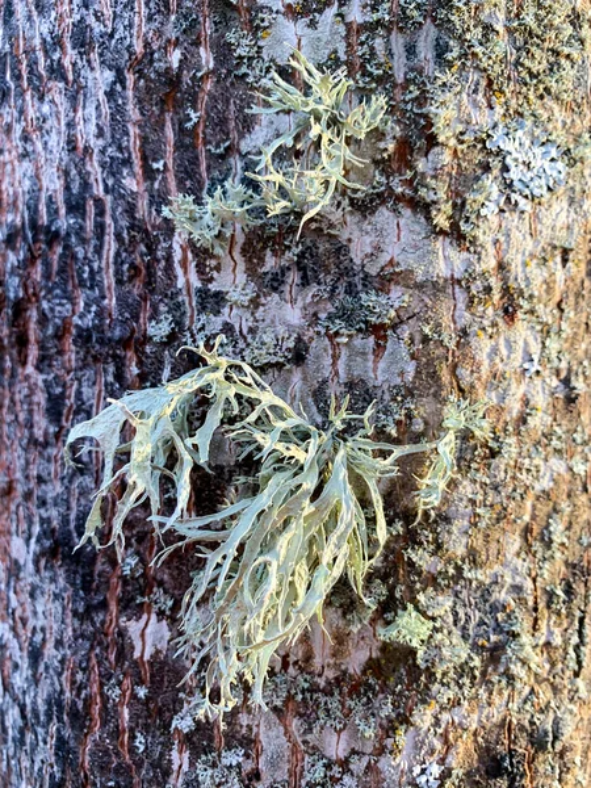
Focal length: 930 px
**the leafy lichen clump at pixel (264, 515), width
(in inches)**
2.9 inches

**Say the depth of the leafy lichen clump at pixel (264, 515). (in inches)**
8.5 inches

